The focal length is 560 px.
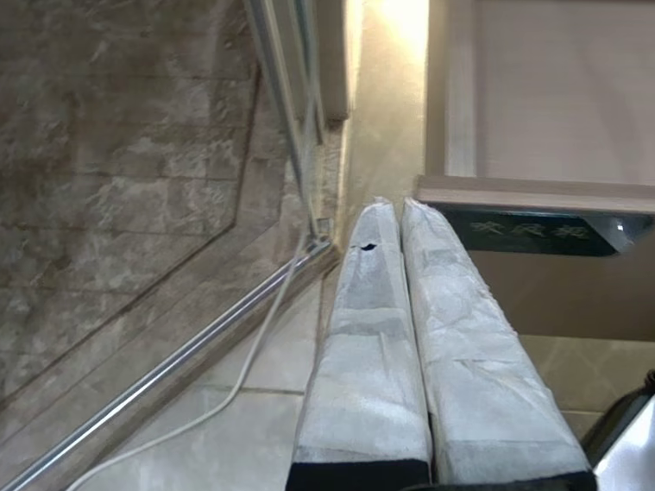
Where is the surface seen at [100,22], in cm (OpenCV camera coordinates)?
(-33.0, -32.5, 82.1)

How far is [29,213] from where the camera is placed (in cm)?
69.8

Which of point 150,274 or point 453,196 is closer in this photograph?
point 453,196

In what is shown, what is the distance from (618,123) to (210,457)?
51.1 cm

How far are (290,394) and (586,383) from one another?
333 millimetres

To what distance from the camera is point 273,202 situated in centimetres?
70.0

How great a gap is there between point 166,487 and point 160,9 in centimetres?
65.1

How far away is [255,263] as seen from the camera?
656 millimetres

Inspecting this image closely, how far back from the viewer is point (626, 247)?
0.798 ft

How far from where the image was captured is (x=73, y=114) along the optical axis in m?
0.758

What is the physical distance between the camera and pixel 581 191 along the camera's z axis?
0.212 m

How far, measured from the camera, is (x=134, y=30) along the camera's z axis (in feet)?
2.663

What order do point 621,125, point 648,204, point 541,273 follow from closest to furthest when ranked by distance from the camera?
point 648,204, point 541,273, point 621,125

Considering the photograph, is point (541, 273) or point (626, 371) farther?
point (626, 371)

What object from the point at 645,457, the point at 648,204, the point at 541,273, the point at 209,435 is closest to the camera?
the point at 648,204

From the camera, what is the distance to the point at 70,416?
58.3cm

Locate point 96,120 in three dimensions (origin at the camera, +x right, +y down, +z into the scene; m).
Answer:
(-0.308, -0.166, 0.753)

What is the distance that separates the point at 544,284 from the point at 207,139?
1.789 ft

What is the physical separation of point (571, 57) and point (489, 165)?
132 mm

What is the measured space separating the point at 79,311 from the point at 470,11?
524mm

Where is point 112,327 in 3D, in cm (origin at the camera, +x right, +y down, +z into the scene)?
(-24.2, 9.4, 63.3)

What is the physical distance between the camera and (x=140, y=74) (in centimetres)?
78.3
